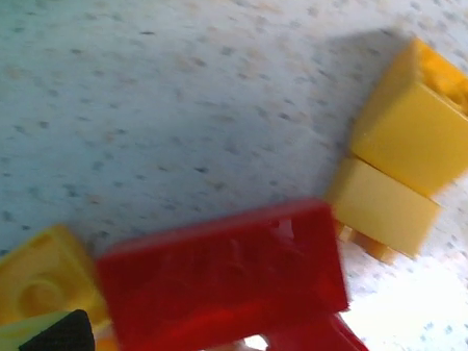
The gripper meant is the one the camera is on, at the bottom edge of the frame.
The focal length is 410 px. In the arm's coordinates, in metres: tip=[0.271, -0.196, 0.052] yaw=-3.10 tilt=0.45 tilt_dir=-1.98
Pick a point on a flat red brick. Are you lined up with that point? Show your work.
Flat red brick: pixel (219, 280)
Spot straight below the gripper: (268, 304)
Error right in the image: about -0.014 m
Error up in the image: about 0.008 m
Image right, in the arm's axes = (cos(yaw), sin(yaw)) = (cos(-3.10), sin(-3.10)) = (-0.999, -0.042)
Image up, in the arm's axes = (-sin(yaw), cos(yaw)) = (0.042, -0.999)
Move = error right * image right + error up * image up = -0.014 * (-0.999, -0.042) + 0.008 * (0.042, -0.999) = (0.014, -0.007) m
Goal = tip + move = (0.271, -0.196) + (0.014, -0.007) = (0.285, -0.203) m
Length of the move = sqrt(0.014^2 + (-0.007)^2) = 0.016 m
Lined up (within 0.02 m)? 0.016 < 0.02, so yes
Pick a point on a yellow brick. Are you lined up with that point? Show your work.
Yellow brick: pixel (32, 285)
Spot straight below the gripper: (268, 304)
Error right in the image: about -0.065 m
Error up in the image: about 0.006 m
Image right, in the arm's axes = (cos(yaw), sin(yaw)) = (cos(-3.10), sin(-3.10)) = (-0.999, -0.042)
Image up, in the arm's axes = (-sin(yaw), cos(yaw)) = (0.042, -0.999)
Move = error right * image right + error up * image up = -0.065 * (-0.999, -0.042) + 0.006 * (0.042, -0.999) = (0.065, -0.003) m
Goal = tip + move = (0.271, -0.196) + (0.065, -0.003) = (0.336, -0.199) m
Length of the move = sqrt(0.065^2 + (-0.003)^2) = 0.065 m
Lined up (within 0.02 m)? 0.065 >= 0.02, so no
